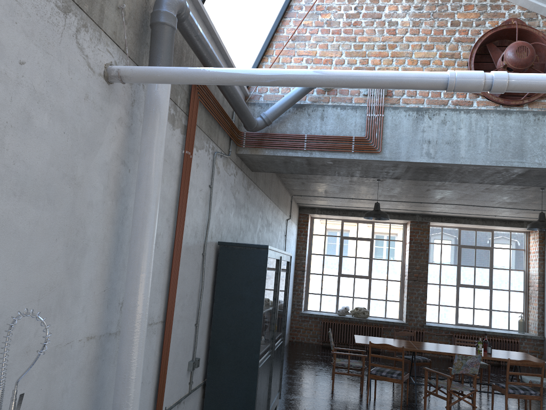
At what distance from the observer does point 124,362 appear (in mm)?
2701

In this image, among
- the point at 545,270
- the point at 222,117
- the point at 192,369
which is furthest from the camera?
the point at 545,270

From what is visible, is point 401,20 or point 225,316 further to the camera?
point 401,20

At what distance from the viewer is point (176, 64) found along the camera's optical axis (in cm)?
377

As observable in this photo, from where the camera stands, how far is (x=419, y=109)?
18.5 ft

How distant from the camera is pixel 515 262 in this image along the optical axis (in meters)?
13.8

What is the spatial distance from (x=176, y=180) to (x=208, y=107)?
975 millimetres

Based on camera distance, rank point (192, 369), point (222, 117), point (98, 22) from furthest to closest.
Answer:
point (222, 117) > point (192, 369) > point (98, 22)

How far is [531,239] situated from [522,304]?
6.15ft

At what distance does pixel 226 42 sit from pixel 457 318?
11.6 metres

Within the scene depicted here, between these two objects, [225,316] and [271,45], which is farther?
[271,45]

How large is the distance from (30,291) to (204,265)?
2.63m

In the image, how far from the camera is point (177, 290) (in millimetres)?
4124

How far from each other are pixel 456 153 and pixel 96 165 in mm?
4231

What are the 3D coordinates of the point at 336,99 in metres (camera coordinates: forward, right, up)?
(5.91, 0.80, 1.32)

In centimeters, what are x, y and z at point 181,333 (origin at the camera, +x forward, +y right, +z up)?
(431, -83, -117)

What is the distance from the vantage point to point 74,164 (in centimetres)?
247

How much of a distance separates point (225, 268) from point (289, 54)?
9.46ft

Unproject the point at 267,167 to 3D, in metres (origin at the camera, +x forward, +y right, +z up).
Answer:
(6.56, -0.08, 0.52)

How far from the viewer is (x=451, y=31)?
581 centimetres

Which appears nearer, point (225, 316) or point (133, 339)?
point (133, 339)

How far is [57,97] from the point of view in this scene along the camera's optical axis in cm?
229

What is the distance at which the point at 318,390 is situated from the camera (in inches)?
325
